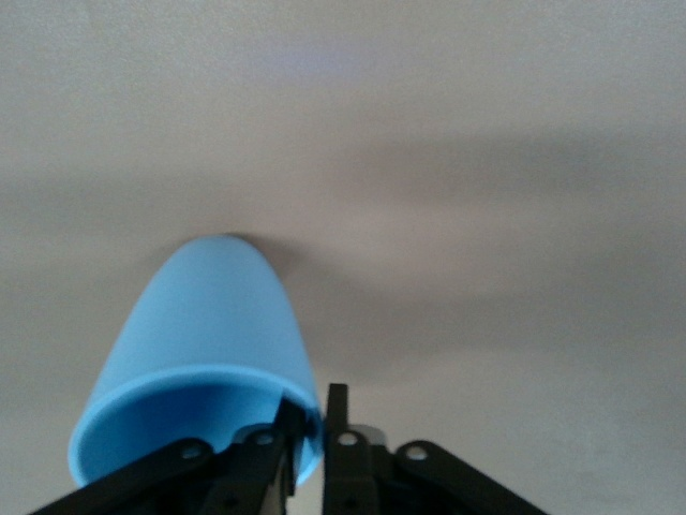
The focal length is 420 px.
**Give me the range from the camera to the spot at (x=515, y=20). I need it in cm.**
17.3

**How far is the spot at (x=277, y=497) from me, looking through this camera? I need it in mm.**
107

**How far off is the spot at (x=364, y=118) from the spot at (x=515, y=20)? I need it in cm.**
7.4

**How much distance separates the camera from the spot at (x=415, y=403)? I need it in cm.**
25.6

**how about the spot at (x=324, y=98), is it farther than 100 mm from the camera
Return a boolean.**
true

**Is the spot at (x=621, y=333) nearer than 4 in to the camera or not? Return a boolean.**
false

